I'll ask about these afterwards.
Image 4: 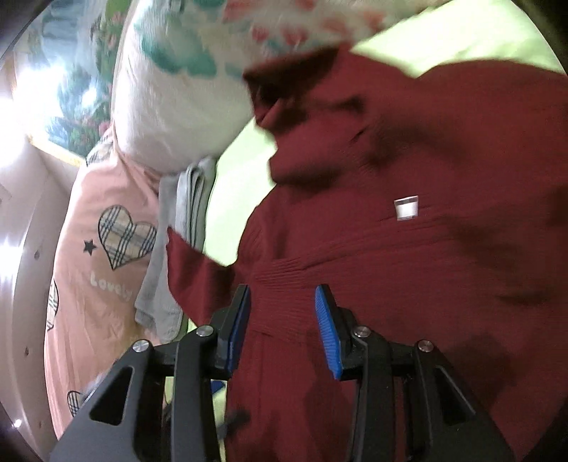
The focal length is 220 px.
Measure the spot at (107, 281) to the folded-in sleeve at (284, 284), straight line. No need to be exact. 0.56 metres
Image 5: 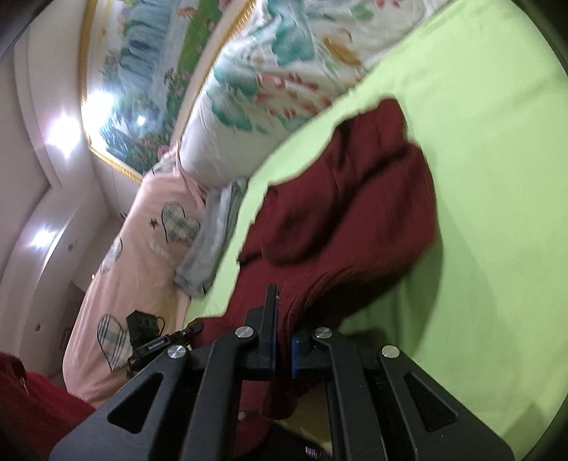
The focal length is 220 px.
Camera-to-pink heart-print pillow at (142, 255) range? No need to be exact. 0.72 metres
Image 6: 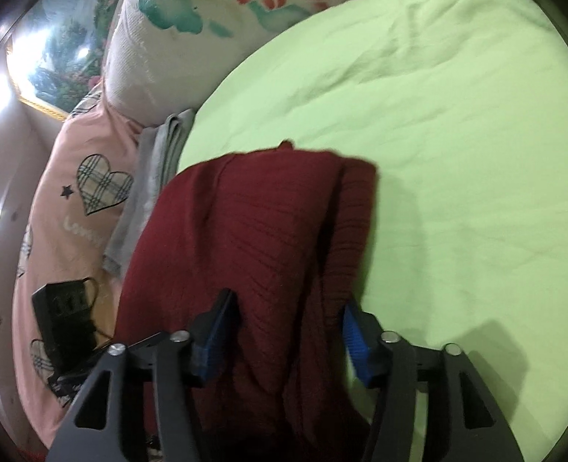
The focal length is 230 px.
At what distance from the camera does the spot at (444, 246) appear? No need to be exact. 0.09 metres
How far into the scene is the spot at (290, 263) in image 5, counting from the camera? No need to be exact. 0.35 metres
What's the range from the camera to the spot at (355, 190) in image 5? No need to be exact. 0.28 metres
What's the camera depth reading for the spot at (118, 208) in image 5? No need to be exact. 2.43 metres
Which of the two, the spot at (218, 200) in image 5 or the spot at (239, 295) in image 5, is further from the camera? the spot at (218, 200) in image 5
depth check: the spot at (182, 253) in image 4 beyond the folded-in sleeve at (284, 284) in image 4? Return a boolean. true
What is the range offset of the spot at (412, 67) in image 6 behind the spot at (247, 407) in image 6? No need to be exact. 0.04 metres
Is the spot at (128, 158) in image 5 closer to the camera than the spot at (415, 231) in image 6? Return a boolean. false
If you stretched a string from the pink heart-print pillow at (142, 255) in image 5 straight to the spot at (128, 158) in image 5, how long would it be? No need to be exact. 1.18 metres
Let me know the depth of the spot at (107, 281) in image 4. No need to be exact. 0.46 metres
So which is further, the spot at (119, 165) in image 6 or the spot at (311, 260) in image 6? the spot at (119, 165) in image 6
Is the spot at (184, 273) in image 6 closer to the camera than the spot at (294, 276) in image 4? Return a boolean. true
